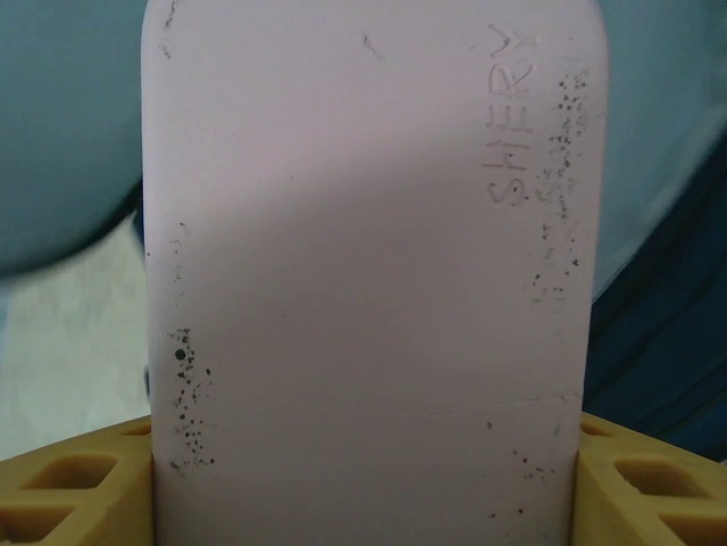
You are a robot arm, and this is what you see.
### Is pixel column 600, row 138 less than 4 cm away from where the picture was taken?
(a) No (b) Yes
(a) No

